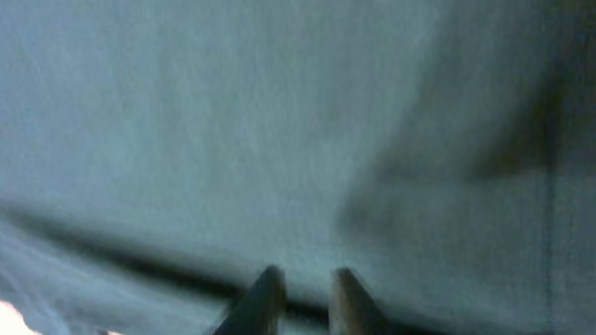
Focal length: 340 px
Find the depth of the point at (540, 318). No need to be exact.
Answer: The camera is 11 cm from the point at (540, 318).
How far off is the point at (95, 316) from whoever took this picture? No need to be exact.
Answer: Approximately 32 cm.
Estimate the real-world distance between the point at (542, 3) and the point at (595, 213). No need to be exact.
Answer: I'd say 6 cm.
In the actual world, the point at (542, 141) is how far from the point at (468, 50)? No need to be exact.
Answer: Somewhere around 3 cm.
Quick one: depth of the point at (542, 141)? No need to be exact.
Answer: Around 9 cm.
